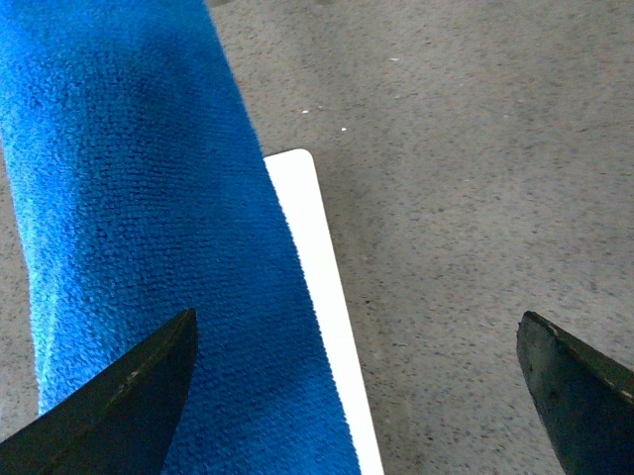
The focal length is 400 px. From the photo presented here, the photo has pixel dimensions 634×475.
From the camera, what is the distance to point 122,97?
128 mm

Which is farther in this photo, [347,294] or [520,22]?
[520,22]

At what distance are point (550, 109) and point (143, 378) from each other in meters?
0.318

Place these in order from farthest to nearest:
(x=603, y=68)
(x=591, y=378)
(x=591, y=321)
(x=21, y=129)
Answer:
(x=603, y=68) → (x=591, y=321) → (x=21, y=129) → (x=591, y=378)

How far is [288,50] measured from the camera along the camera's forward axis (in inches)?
13.30

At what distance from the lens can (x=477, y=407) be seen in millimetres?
243

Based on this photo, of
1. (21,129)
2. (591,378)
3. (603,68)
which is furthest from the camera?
(603,68)

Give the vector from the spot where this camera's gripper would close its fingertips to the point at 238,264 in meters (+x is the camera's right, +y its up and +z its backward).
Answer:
(-0.035, 0.014, -0.032)

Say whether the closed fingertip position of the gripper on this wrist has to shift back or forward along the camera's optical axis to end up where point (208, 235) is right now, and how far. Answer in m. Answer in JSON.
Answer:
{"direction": "forward", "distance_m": 0.029}

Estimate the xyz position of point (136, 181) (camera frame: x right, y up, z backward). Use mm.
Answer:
(-56, 19, -121)

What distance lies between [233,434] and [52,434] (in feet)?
0.190

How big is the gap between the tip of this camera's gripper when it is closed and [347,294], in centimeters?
17.4

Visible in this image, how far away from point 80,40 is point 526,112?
0.283 m

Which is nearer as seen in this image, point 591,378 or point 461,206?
point 591,378

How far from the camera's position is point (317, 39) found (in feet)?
1.104

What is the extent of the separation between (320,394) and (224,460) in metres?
0.037

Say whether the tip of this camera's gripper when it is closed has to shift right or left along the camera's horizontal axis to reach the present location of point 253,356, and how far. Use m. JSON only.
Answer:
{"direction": "left", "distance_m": 0.029}

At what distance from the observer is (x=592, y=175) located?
269 millimetres

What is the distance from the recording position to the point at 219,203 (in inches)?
5.45

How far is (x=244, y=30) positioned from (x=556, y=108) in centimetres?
26.5

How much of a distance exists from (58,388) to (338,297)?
0.189m

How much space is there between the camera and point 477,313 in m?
0.258

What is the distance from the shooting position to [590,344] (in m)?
0.242

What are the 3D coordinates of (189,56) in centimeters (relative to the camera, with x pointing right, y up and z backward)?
(-5.0, 7.4, -15.5)

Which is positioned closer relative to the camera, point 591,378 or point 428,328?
point 591,378

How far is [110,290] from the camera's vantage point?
0.109 metres

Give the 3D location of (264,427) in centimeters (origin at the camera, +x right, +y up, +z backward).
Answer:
(-1.5, -5.4, -11.6)
